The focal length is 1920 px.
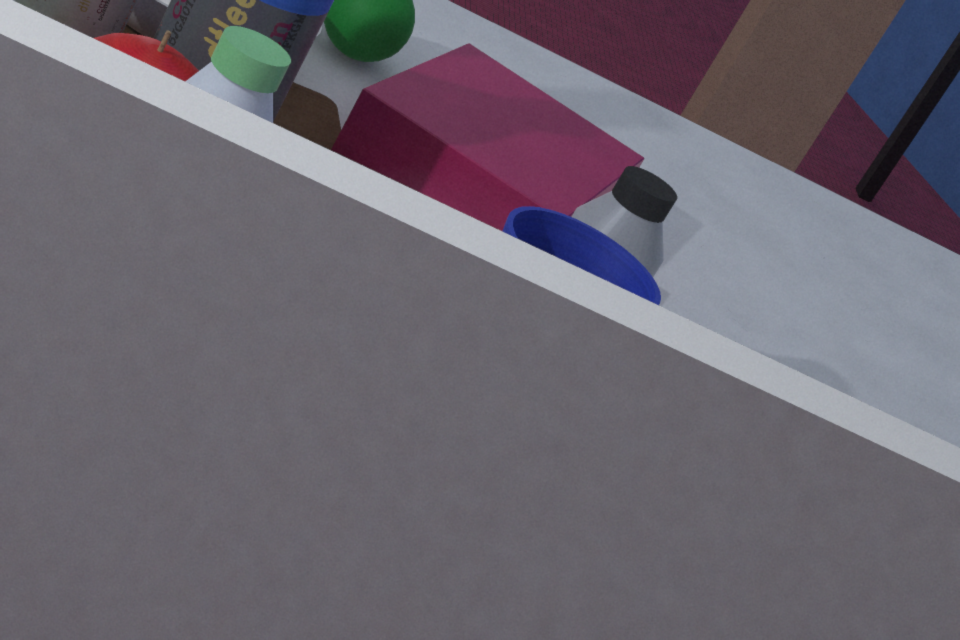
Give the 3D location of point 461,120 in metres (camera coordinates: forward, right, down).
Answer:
(1.069, -0.010, -0.111)

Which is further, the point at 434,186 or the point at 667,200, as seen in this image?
the point at 434,186

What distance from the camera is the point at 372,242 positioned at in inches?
17.37

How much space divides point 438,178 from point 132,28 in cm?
19.3

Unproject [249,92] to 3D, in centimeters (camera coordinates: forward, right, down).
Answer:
(78.4, -9.4, -9.3)

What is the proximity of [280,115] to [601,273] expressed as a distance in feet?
0.765

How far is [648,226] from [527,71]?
421 millimetres

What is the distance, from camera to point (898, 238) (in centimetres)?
144.4

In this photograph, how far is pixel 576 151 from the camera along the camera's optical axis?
1119 mm

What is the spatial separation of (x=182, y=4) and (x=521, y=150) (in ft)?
0.783

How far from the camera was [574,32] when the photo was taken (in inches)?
155.05

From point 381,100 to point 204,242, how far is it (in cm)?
60.4

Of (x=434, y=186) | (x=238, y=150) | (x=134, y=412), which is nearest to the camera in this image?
(x=238, y=150)

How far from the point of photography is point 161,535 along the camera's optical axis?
47.9 centimetres

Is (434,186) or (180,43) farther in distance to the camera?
(434,186)

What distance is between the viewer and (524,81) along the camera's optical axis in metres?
1.177

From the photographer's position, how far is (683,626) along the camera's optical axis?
492 millimetres

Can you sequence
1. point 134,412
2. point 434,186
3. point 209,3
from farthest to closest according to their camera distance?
point 434,186 > point 209,3 > point 134,412

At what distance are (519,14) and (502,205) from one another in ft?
9.452

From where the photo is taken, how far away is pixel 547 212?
924 mm

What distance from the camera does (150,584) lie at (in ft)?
1.595

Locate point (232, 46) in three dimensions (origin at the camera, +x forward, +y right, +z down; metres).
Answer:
(0.776, -0.100, -0.110)
